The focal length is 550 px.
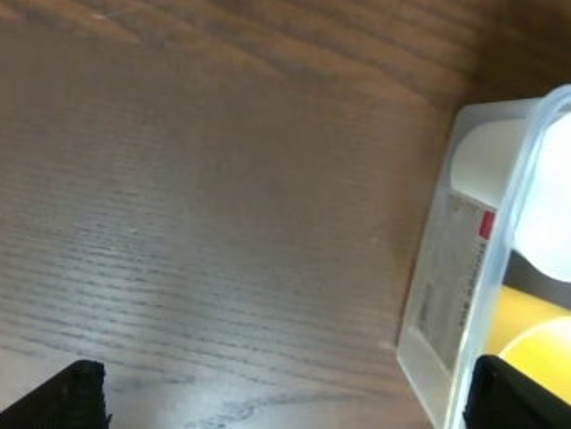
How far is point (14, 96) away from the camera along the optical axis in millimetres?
273

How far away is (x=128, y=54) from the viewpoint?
0.908 feet

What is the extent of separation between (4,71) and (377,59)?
0.20 metres

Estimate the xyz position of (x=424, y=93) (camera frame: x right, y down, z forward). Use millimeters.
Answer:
(78, -69, 306)

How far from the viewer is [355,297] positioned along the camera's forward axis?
0.33 meters

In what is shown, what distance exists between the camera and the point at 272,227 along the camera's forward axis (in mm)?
310

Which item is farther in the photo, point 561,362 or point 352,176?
point 352,176

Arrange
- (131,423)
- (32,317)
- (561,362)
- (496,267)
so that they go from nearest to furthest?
(496,267) < (561,362) < (32,317) < (131,423)

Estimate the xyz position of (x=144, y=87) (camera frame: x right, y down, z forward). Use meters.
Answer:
(-0.074, -0.066, 0.282)

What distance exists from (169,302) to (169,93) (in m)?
0.12

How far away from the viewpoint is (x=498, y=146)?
25.0cm

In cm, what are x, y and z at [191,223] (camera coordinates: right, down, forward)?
(-5.2, 0.5, 30.3)

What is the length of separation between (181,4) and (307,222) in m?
0.14

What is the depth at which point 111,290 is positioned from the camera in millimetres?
304

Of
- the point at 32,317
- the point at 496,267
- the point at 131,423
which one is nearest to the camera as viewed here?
the point at 496,267

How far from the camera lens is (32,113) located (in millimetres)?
276

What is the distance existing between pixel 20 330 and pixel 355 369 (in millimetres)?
196

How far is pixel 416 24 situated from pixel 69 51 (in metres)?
0.18

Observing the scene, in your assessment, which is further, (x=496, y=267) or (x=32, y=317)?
(x=32, y=317)

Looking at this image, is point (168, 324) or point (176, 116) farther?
point (168, 324)

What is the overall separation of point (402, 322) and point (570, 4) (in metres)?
0.21

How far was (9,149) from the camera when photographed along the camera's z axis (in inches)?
10.96

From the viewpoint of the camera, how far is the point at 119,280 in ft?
1.00
